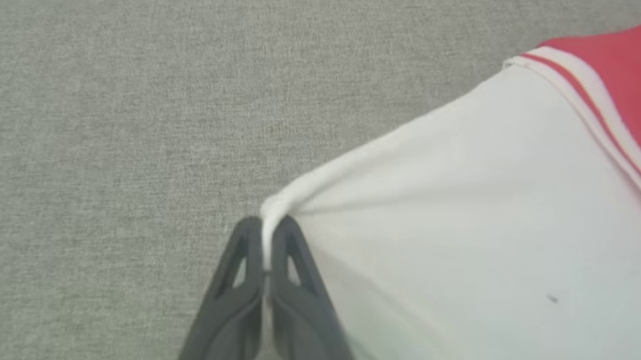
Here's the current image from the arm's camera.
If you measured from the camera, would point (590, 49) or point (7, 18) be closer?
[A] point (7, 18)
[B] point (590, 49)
B
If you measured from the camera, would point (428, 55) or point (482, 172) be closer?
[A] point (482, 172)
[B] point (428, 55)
A
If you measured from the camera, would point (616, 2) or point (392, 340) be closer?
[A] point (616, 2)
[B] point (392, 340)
B
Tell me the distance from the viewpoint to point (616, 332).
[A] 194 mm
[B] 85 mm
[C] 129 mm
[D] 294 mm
C
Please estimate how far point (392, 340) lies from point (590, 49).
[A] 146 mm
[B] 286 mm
A
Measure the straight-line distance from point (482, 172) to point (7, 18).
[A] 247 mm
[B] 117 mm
A
